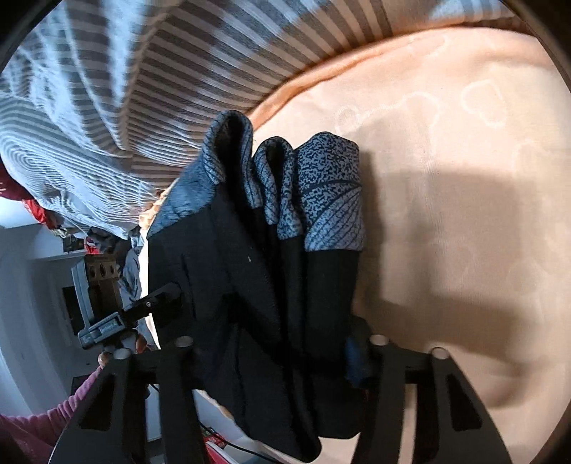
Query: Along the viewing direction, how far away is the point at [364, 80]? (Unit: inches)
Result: 5 inches
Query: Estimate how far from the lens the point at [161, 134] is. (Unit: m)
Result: 0.19 meters
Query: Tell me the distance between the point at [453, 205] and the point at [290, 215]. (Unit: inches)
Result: 4 inches
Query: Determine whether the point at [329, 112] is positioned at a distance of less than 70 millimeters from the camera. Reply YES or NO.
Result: NO
